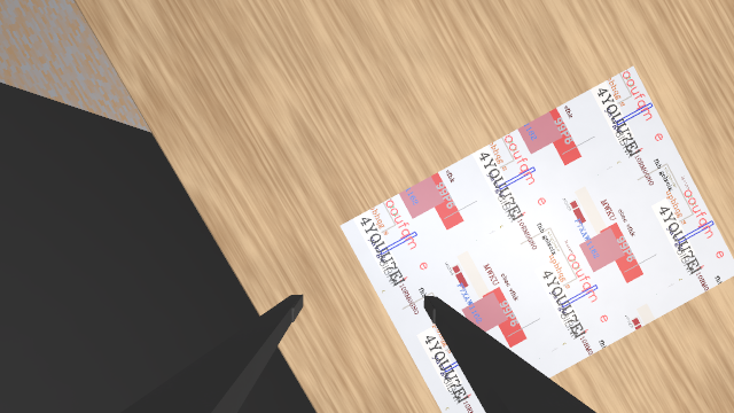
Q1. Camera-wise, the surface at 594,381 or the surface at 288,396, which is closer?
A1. the surface at 594,381

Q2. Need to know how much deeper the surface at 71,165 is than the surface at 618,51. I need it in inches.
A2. 8.9 in

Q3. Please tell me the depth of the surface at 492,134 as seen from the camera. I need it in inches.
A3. 10.0 in

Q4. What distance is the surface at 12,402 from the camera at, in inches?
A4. 10.9 in

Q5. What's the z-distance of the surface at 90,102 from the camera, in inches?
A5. 45.9 in

